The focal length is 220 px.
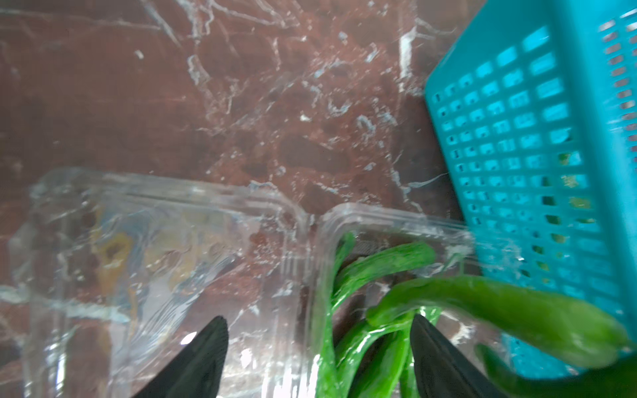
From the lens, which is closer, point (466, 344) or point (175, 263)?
point (175, 263)

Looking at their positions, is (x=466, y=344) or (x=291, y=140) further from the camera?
(x=466, y=344)

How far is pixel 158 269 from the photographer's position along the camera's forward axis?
13.0cm

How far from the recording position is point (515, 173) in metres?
0.131

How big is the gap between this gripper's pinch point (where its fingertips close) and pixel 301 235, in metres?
0.066

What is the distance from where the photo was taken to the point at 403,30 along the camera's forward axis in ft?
0.603

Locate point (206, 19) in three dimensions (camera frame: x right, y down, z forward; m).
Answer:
(-0.070, -0.105, 0.140)

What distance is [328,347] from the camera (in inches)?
5.69

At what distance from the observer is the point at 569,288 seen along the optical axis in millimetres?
127

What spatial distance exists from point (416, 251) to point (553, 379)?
3.50 inches

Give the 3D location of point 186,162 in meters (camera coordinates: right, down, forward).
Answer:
(-0.079, -0.020, 0.135)

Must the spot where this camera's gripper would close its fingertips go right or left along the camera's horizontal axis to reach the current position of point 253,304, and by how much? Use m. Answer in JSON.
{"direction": "left", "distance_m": 0.042}

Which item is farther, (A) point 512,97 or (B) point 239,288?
(B) point 239,288

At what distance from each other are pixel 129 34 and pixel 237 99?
0.215 feet

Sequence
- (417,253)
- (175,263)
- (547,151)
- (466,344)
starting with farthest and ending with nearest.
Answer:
(466,344)
(417,253)
(175,263)
(547,151)

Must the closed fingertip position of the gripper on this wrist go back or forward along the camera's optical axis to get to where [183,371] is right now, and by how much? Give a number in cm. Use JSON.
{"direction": "back", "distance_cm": 3.0}

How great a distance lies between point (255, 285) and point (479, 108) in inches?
6.90

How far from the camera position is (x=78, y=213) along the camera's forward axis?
0.120m

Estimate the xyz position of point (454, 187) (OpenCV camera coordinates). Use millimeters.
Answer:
(120, -8, 196)

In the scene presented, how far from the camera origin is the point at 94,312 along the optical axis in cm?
12.1

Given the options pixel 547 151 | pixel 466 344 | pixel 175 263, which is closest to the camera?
pixel 547 151

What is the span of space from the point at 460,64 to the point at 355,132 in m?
0.074

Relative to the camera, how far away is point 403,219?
0.591ft

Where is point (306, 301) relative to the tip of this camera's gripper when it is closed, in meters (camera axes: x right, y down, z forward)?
(-0.008, 0.017, 0.060)

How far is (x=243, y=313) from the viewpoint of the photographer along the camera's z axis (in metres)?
0.143

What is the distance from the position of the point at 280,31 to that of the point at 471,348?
288 millimetres
